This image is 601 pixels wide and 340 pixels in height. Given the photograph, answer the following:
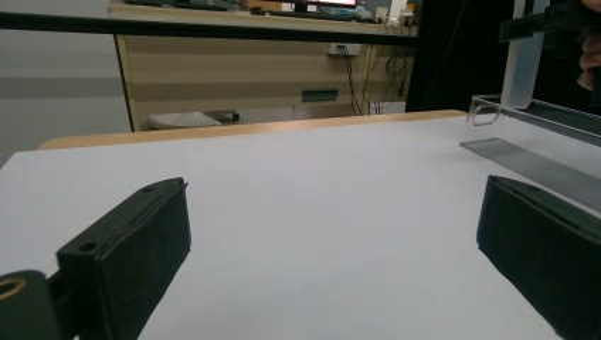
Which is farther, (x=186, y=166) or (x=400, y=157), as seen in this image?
(x=400, y=157)

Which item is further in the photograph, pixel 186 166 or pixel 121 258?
pixel 186 166

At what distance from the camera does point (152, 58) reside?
4.117 ft

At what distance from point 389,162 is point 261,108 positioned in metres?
1.239

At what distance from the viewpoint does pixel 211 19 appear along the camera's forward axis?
1.241 m

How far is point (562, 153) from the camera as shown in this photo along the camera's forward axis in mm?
365

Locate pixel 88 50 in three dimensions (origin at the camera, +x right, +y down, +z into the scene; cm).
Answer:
(-78.6, -44.4, 112.8)

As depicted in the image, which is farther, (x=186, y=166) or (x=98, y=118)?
(x=98, y=118)

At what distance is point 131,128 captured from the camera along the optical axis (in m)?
1.315

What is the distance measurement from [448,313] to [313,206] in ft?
0.454

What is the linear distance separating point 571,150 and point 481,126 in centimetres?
10.6

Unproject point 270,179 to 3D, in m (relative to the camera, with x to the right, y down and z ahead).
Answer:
(-0.033, 0.010, 0.328)

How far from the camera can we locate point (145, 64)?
125.3 centimetres

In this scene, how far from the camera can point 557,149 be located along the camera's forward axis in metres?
0.366

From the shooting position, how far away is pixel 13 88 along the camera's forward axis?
1086 mm

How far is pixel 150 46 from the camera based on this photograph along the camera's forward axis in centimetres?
123.0

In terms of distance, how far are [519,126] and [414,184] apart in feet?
0.615
